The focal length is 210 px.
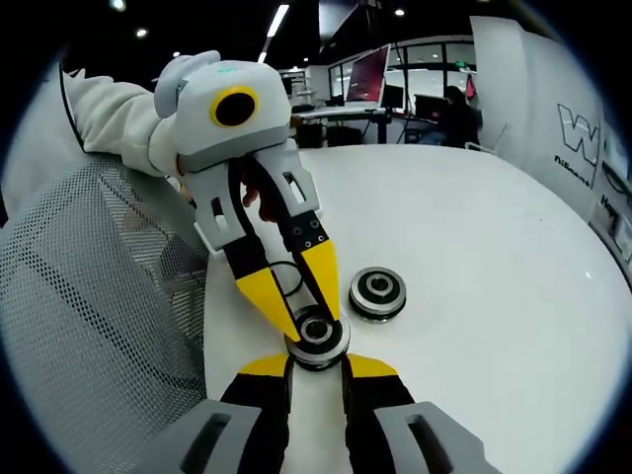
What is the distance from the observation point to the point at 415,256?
193mm

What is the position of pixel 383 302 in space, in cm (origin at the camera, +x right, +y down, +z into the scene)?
(4.5, 3.5, 13.5)

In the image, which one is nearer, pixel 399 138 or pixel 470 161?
pixel 470 161

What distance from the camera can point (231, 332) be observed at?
0.141 meters

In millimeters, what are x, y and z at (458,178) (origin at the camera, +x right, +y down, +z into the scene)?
(311, -163, 366)

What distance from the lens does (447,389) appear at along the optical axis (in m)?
0.096

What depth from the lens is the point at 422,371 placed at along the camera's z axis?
110 millimetres

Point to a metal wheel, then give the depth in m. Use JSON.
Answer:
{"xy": [318, 331], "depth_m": 0.123}

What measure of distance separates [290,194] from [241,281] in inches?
2.46

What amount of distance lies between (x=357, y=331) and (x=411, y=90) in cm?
392.7

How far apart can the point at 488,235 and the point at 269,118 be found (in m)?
0.287

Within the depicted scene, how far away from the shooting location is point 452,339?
123 millimetres

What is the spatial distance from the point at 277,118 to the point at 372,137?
2157 millimetres

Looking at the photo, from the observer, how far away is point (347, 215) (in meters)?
0.254

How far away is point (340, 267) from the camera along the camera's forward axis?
0.188 m

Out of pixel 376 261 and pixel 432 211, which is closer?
pixel 376 261

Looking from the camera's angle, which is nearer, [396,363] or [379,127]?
[396,363]

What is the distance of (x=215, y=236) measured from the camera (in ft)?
0.370
